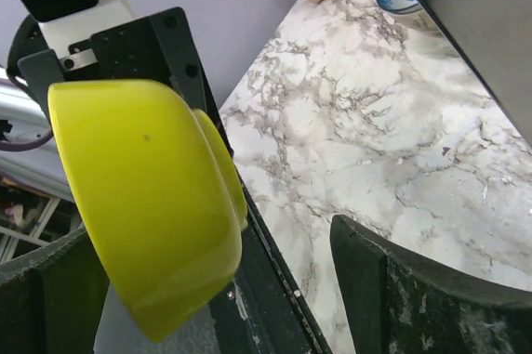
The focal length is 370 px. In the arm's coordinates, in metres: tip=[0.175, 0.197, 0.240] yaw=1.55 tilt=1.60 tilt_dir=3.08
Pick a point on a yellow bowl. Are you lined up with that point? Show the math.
Yellow bowl: pixel (152, 177)
Where the gripper would land if lowered vertically: (474, 342)
Offset right in the picture: about 0.019 m (as if seen from straight overhead; perspective puts the point's pixel left of the landing spot)
Offset up in the picture: about -0.014 m (as if seen from straight overhead; perspective puts the point's pixel above the landing spot)
Picture right, in the arm's axes = (cos(yaw), sin(yaw)) = (cos(1.55), sin(1.55)) = (0.021, 1.000)
Picture up, in the arm's axes = (-sin(yaw), cos(yaw)) = (-1.000, 0.021)
Move = offset right * picture right + offset up * picture up = 0.019 * (0.021, 1.000) + (-0.014) * (-1.000, 0.021) = (0.014, 0.019) m
Goal = tip + move = (0.175, 0.197) + (0.014, 0.019) = (0.189, 0.216) m
Length of the move = sqrt(0.014^2 + 0.019^2) = 0.024 m
Lined up (within 0.02 m)? 0.024 >= 0.02, so no
